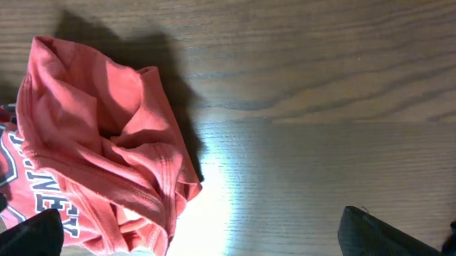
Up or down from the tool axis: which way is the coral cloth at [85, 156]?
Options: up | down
down

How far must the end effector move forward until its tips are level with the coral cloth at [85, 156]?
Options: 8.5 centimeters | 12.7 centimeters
12.7 centimeters

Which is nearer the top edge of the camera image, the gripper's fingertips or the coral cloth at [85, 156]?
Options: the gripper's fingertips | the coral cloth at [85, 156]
the coral cloth at [85, 156]

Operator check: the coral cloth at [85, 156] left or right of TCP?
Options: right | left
left

